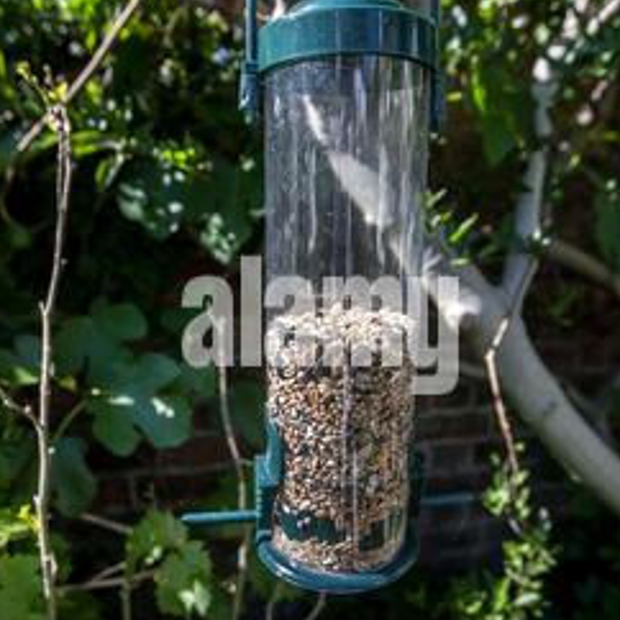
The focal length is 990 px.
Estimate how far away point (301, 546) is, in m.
0.413
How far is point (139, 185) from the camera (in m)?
0.523
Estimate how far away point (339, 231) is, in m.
0.413
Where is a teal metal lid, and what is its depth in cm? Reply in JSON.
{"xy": [347, 29], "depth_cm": 34.2}
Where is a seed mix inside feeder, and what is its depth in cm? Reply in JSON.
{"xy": [342, 436], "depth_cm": 40.2}
